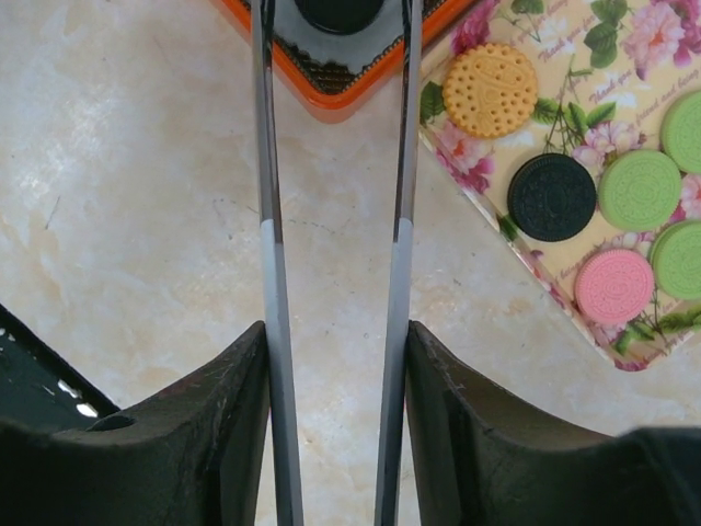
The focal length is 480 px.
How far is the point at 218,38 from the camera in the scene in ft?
0.806

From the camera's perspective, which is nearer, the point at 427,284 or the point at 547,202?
the point at 547,202

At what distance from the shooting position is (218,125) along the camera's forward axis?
0.252 metres

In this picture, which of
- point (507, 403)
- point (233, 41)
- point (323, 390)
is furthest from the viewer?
point (323, 390)

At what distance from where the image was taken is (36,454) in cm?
4.0

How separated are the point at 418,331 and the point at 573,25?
0.208m

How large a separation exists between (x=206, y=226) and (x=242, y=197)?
2.5cm

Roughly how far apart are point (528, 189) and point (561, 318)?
8.3cm

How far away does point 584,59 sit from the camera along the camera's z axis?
25.0cm

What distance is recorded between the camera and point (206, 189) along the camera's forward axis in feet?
0.844

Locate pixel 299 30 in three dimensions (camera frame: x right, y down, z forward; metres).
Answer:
(-0.025, -0.113, 0.230)

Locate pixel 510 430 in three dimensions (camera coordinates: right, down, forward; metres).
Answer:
(0.024, 0.025, 0.069)

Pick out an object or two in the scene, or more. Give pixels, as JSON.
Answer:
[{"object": "black cookie", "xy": [337, 9]}]

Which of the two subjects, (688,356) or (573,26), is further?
(688,356)

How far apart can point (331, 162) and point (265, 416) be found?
162mm

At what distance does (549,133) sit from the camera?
0.838ft

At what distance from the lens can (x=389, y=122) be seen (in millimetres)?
256

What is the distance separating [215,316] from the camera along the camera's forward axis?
0.268 metres
